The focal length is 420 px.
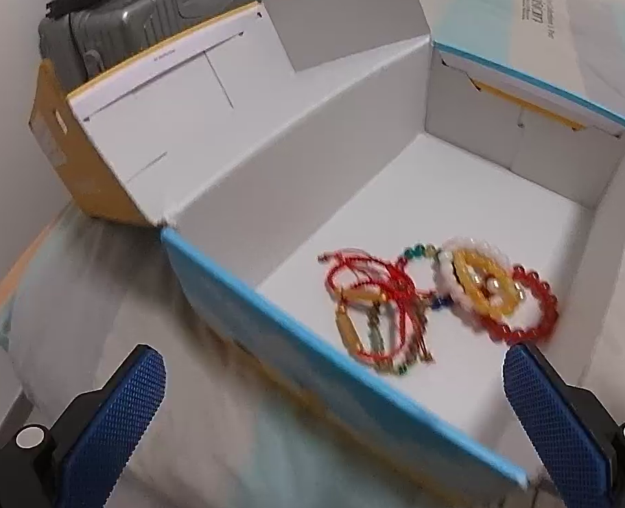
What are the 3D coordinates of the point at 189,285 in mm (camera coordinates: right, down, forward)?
(-78, 21, 260)

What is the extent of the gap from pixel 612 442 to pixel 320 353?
135mm

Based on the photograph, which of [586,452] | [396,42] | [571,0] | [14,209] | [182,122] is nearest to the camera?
[586,452]

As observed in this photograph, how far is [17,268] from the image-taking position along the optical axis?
40.9 cm

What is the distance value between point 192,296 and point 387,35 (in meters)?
0.349

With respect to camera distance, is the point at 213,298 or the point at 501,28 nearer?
the point at 213,298

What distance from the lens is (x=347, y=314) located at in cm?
32.3

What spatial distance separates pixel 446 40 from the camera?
68.0 centimetres

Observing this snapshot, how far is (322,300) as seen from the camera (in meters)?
0.339

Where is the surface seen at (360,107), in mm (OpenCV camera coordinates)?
(41, -126, 348)

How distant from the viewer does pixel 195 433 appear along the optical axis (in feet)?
0.951

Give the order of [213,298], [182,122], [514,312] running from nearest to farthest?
[213,298], [514,312], [182,122]

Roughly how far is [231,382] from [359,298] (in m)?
0.116

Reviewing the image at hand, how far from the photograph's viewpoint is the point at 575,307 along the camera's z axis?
258 millimetres

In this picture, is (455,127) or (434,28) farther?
(434,28)

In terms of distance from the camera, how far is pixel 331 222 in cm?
39.0

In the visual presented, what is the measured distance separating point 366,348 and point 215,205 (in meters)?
0.150

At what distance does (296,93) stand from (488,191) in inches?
10.52

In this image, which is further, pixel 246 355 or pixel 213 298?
pixel 246 355

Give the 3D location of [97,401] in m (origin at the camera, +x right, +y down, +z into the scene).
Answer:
(-0.047, 0.033, 0.080)

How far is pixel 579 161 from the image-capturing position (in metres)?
0.359

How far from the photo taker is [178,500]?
0.278 meters

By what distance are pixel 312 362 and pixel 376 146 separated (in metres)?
0.265
